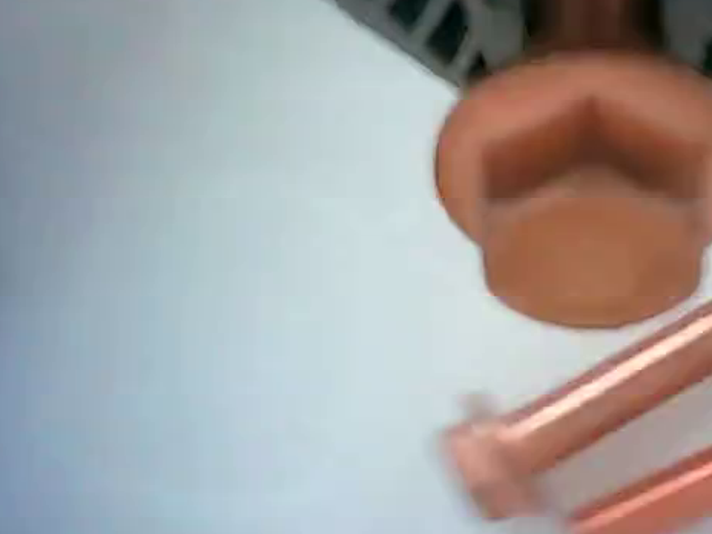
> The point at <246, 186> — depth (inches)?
9.5 in
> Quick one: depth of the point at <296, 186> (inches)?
9.6 in
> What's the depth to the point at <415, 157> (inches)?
9.5 in
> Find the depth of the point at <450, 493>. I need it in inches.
10.9 in
